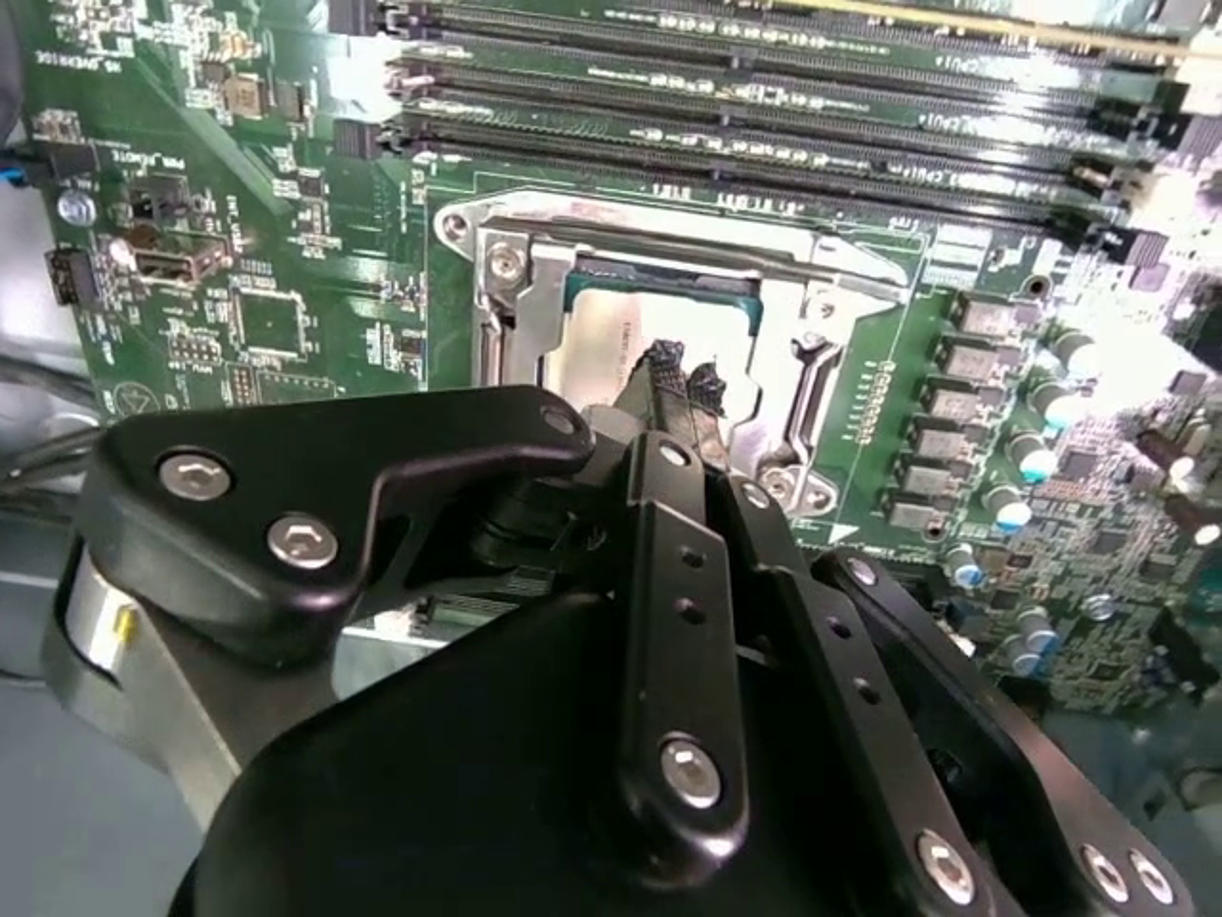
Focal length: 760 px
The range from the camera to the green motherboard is 16.3 centimetres.
